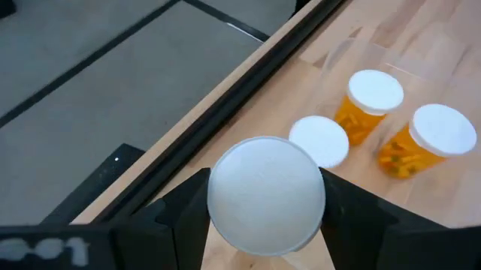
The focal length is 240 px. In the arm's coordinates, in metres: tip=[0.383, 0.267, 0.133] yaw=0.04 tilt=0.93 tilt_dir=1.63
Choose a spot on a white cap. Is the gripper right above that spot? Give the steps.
White cap: at (264, 196)
Where the gripper would land: (264, 179)
Error right in the image ≈ -0.001 m
Error up in the image ≈ -0.013 m
Image right, in the arm's axes = (cos(yaw), sin(yaw)) = (cos(0.04), sin(0.04)) = (0.999, 0.040)
Image up, in the arm's axes = (-sin(yaw), cos(yaw)) = (-0.040, 0.999)
Move = error right × image right + error up × image up = -0.001 × (0.999, 0.040) + (-0.013) × (-0.040, 0.999) = (0.000, -0.013) m
Target = tip + move = (0.383, 0.267) + (0.000, -0.013) = (0.383, 0.254) m
Distance to move = √(0.000² + (-0.013)²) = 0.013 m
Lined up (within 0.02 m)? 0.013 < 0.02, so yes
